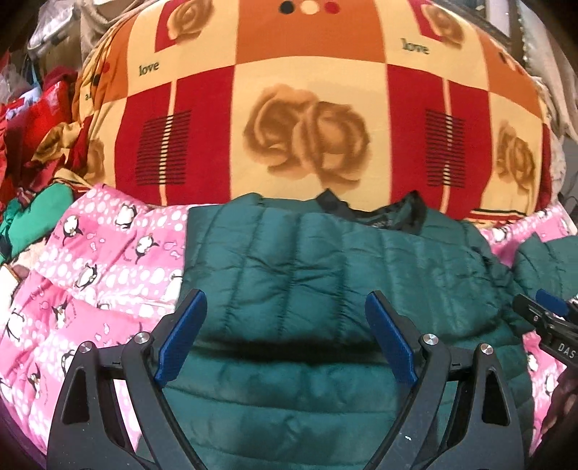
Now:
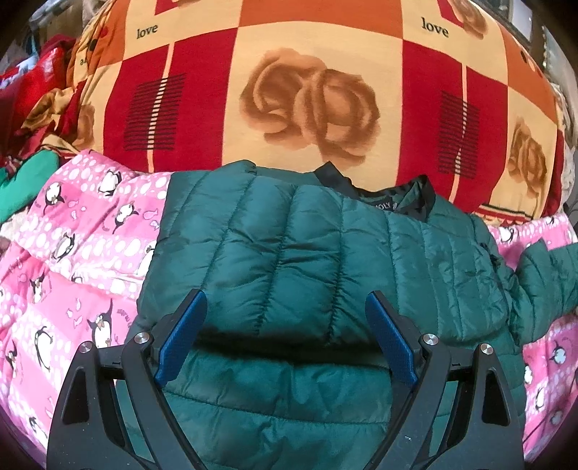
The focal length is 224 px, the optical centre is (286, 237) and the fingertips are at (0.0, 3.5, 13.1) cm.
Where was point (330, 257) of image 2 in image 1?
[335, 274]
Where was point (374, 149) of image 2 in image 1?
[367, 172]
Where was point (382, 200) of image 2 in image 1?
[378, 219]
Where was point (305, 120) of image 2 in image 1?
[303, 152]
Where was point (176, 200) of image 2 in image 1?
[197, 233]
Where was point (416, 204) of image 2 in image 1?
[409, 219]
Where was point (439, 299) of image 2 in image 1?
[433, 302]
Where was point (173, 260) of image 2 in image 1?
[202, 285]
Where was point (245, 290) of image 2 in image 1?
[266, 306]
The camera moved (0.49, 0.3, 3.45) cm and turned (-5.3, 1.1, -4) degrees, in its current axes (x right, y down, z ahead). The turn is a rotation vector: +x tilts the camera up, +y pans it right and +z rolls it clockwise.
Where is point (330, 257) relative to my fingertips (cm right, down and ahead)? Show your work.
Same point in image 1: (335, 274)
Lens distortion: small
Corrected for the turn = (335, 274) rotated by (5.3, -1.1, 4) degrees = (328, 256)
Disparity in x = 328 − 330 = -2 px, too small to triangulate
Depth ≈ 17.2 cm
Right of the camera = (x − centre x) × depth / focal length = (330 − 286) × 17.2 / 224 = 3.4 cm
Down from the camera = (y − centre y) × depth / focal length = (257 − 237) × 17.2 / 224 = 1.5 cm
From the fingertips = (right, down, depth) − fingertips = (3.4, 1.5, 17.2) − (0.0, 3.5, 13.1) = (3.4, -2.0, 4.1) cm
If I closed now, would that point be between the fingertips? no
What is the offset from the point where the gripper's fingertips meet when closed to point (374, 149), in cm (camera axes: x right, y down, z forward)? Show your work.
Same point in image 1: (367, 172)
Lens distortion: too large to triangulate
Depth ≈ 28.4 cm
Right of the camera ≈ 12.5 cm
Down from the camera ≈ -12.5 cm
From the fingertips = (right, down, depth) − fingertips = (12.5, -12.5, 28.4) − (0.0, 3.5, 13.1) = (12.5, -16.0, 15.3) cm
If I closed now, would that point be between the fingertips? no
